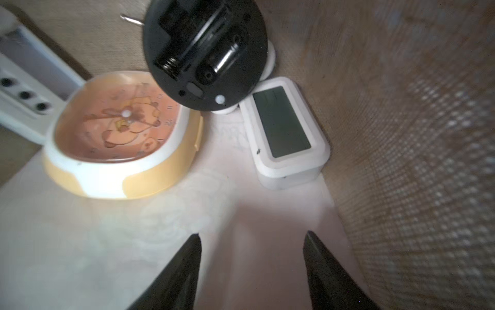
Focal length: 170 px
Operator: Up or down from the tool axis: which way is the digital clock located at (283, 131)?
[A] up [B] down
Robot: [A] up
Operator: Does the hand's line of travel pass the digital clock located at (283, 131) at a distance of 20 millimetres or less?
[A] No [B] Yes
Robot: [A] No
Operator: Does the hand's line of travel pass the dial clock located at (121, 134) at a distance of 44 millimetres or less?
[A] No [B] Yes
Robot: [A] No
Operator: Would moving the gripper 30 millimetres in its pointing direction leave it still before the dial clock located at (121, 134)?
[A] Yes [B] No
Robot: [A] Yes
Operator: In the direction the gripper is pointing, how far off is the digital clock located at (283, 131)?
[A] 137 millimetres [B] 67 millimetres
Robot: [B] 67 millimetres
